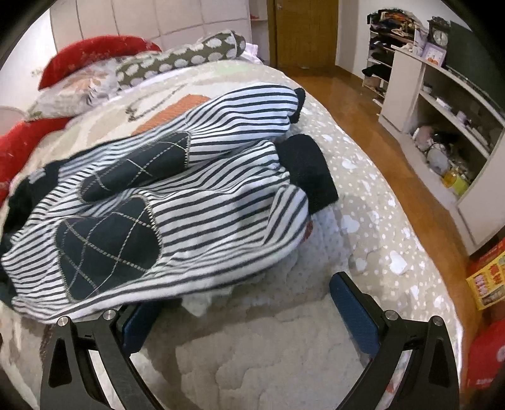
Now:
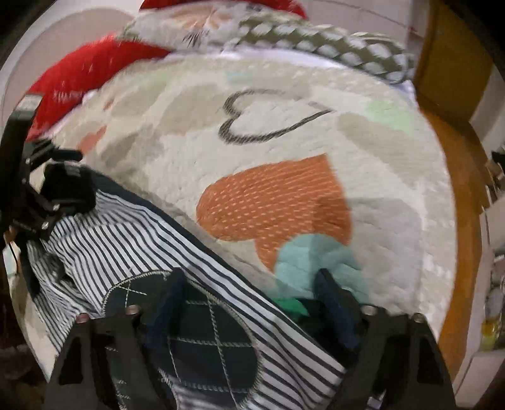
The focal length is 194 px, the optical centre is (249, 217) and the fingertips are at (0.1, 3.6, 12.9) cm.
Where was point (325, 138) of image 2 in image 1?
[188, 90]
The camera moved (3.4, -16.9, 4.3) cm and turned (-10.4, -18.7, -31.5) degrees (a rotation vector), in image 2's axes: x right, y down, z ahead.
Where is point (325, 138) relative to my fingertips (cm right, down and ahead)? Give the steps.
In image 1: (188, 90)
Lens distortion: too large to triangulate
Estimated depth ~ 16.7 cm
Right of the camera ~ 7.5 cm
Down from the camera ~ -7.7 cm
From the fingertips = (right, down, depth) - fingertips = (7.5, -7.7, 16.7) - (0.1, 3.6, 12.9) = (7.4, -11.3, 3.8) cm
Between the fingers? no
